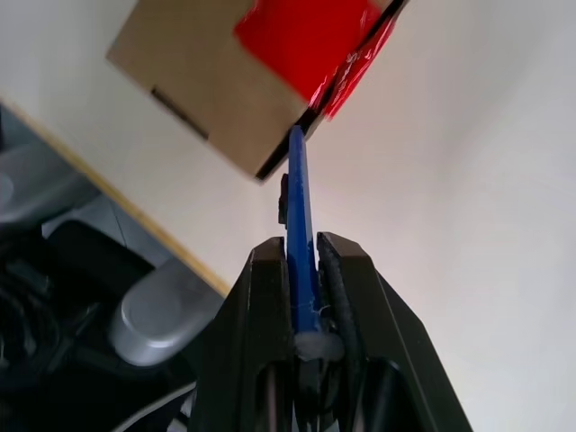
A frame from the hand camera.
Question: please estimate depth for the spot at pixel column 202, row 274
Answer: About 9.2 inches.

Question: the camera and the spot at pixel column 315, row 267 more than 5.8 inches apart? (yes/no)
Answer: No.

Question: the spot at pixel column 290, row 134 further from lens than the spot at pixel column 276, row 247
(yes/no)
Answer: Yes.

Question: Checking: how far is the spot at pixel column 351, row 280 from my camera right now?
Answer: About 2.7 inches.

Question: Is the spot at pixel column 20, row 219 more remote from the camera than the spot at pixel column 461, row 151? (yes/no)
Answer: Yes.

